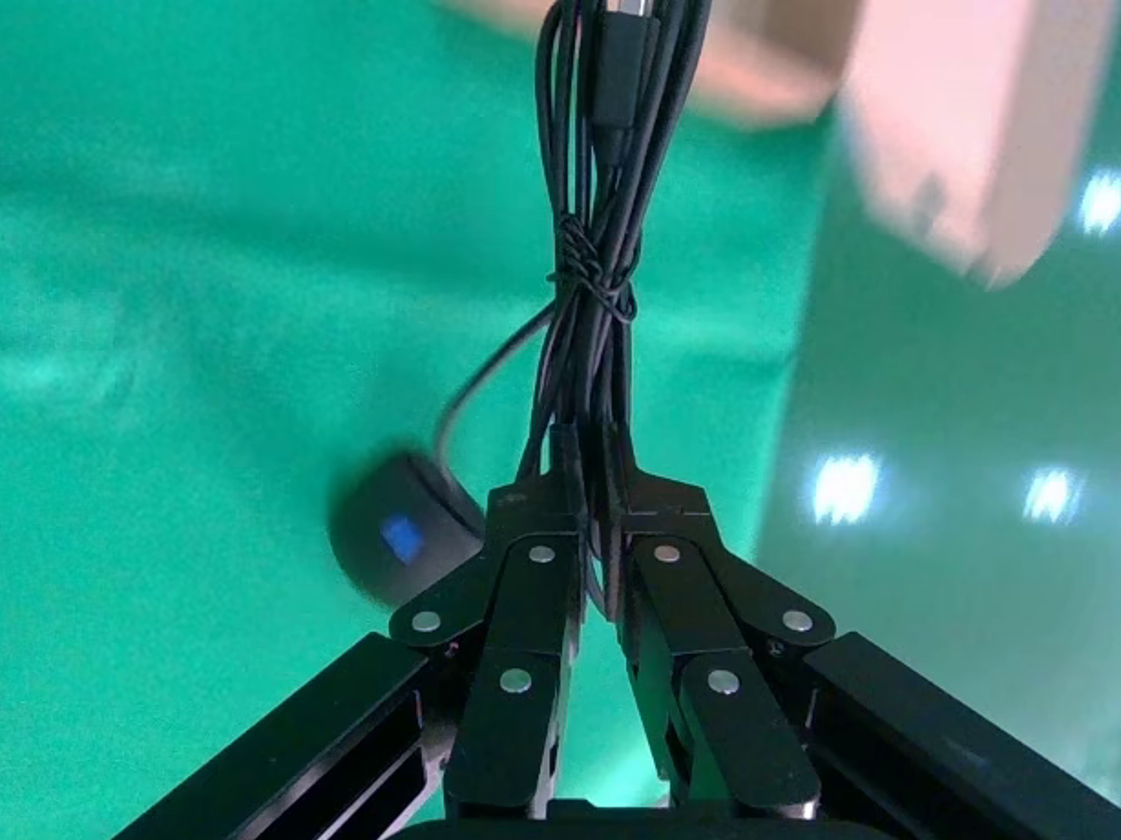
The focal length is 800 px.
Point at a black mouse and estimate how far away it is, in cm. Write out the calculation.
Location: (406, 519)
Opposite edges: (343, 571), (459, 484)
Apparent span = √((459 - 343)² + (571 - 484)²) = 145 px
Actual span ≈ 6.2 cm
Distance from the camera = focal length × actual span / apparent span = 800 × 6.2 / 145 = 34.2 cm
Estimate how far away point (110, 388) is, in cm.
29.0
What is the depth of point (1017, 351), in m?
0.51
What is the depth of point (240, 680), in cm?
33.1
